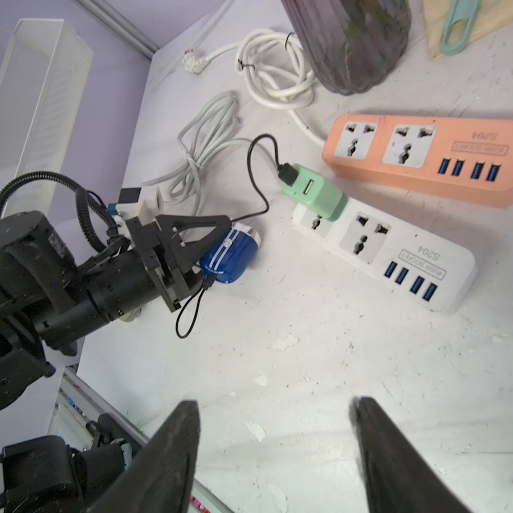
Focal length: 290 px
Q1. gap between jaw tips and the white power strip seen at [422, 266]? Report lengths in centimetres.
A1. 16.8 centimetres.

